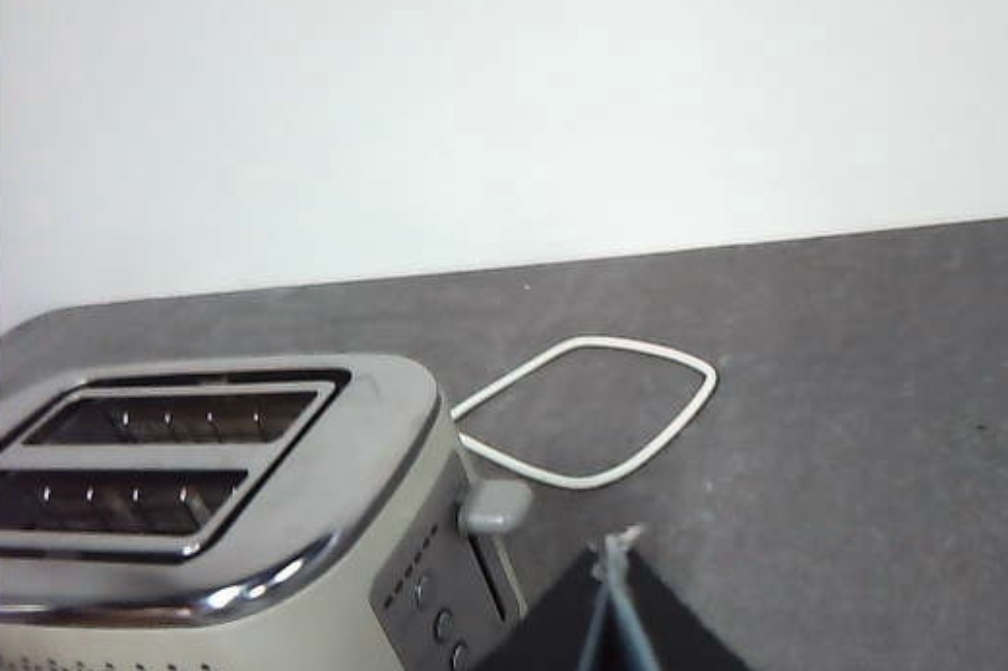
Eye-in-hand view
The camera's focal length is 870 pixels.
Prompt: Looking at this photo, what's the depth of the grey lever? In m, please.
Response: 0.364 meters

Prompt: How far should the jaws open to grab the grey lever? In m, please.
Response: 0.029 meters

